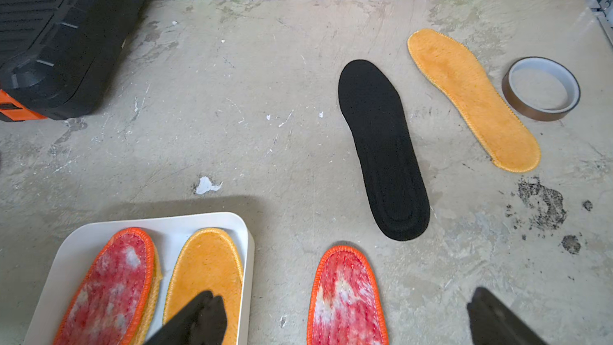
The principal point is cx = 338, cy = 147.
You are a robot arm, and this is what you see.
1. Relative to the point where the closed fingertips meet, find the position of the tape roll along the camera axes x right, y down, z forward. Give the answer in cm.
(26.6, -12.2, 27.2)
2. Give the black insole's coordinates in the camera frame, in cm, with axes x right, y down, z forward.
(5.2, 0.6, 33.2)
